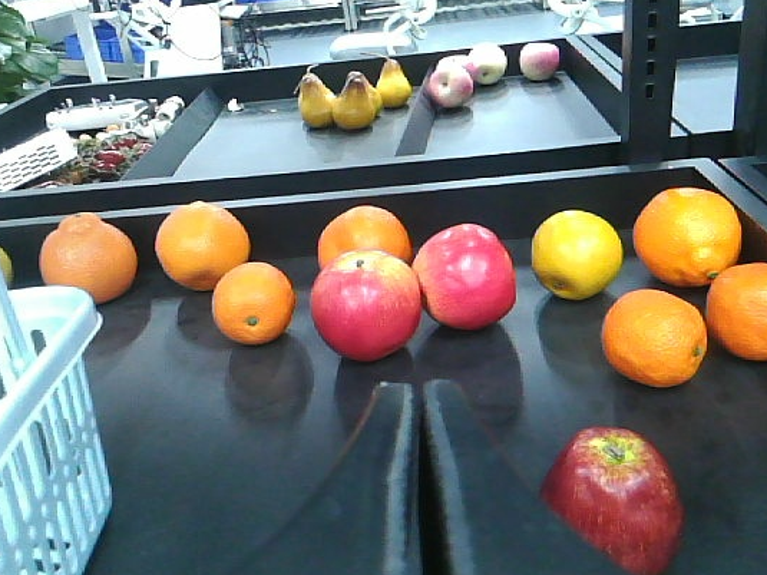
Question: If the image gets a direction arrow showing which way the red apple must move to reach the gripper, does it point right or left?
Answer: left

Question: If a tag for the gripper must sit beside it facing the red apple, should it go on the gripper's right or left side?
Answer: right

